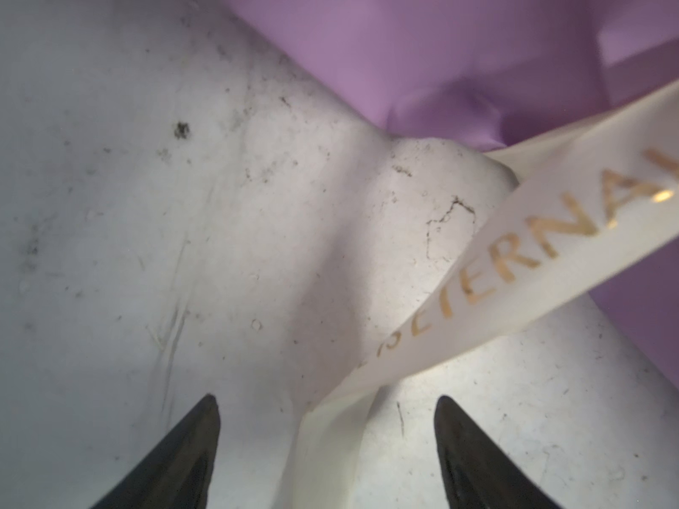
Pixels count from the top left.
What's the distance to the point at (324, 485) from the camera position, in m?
The camera is 0.11 metres from the point at (324, 485).
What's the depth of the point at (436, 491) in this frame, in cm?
Maybe 12 centimetres.
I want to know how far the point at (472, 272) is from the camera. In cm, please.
Its depth is about 7 centimetres.
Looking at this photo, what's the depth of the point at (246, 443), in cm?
Approximately 11 centimetres.
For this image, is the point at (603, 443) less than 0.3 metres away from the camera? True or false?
true
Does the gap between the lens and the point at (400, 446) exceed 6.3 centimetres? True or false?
true
